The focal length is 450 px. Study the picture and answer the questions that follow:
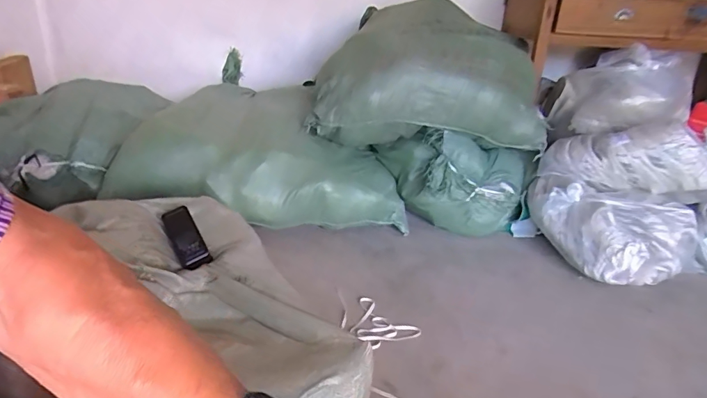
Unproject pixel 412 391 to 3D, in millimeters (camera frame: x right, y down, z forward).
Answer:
(112, 363, 848)

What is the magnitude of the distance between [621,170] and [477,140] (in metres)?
0.418

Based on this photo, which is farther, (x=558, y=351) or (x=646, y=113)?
(x=646, y=113)

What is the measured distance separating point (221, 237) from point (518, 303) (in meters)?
0.744

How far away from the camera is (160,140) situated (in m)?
1.417

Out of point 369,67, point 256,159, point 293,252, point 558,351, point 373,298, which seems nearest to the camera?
point 558,351

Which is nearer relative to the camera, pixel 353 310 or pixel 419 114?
pixel 353 310

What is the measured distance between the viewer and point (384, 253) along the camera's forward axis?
1.344 m

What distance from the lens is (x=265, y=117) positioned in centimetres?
169.3

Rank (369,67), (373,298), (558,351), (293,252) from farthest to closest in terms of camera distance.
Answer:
(369,67) > (293,252) > (373,298) > (558,351)

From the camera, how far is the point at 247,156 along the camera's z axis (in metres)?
1.373

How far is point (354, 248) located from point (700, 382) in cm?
84.9

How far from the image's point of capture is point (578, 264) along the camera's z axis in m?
1.248

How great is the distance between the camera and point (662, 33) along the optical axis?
1.487m

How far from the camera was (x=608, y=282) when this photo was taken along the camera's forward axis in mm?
1181

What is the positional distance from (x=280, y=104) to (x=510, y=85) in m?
0.826

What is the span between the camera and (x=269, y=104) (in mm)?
1739

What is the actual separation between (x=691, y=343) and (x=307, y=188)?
101.6 centimetres

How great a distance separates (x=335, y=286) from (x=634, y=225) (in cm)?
80.8

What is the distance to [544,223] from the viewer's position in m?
1.327

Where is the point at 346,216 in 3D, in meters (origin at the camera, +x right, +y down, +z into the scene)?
(-0.023, 0.054, 1.379)

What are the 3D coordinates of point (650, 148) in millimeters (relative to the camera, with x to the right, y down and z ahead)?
(822, -140, 1243)

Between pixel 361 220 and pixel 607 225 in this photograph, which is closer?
pixel 607 225
